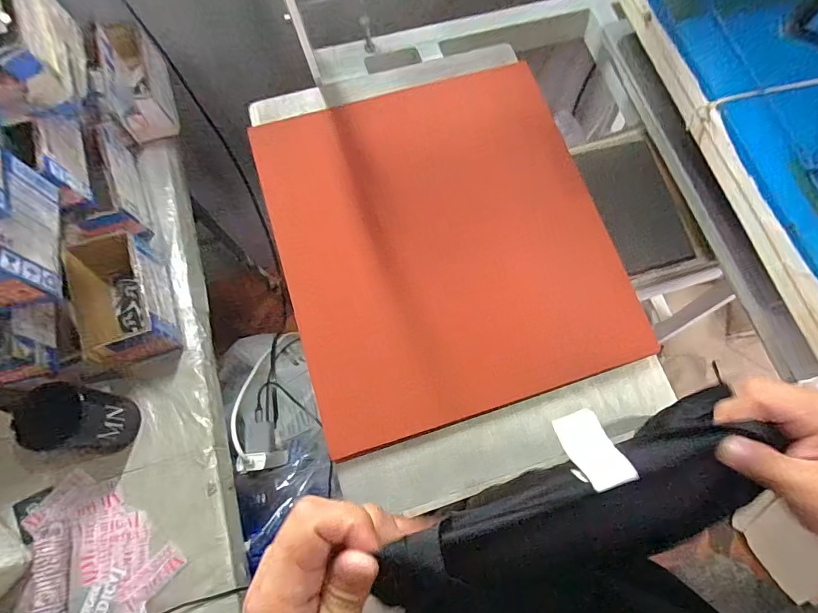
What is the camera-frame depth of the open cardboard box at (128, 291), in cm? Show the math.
Edge pixels: (109, 234), (132, 363)
Physical span across the view: about 17.9 cm
Apparent span = sqrt((132 - 109)^2 + (363 - 234)^2) = 131 px
Focal length: about 430 px
Distance from the camera = focal length * physical span / apparent span = 430 * 17.9 / 131 = 58.8 cm
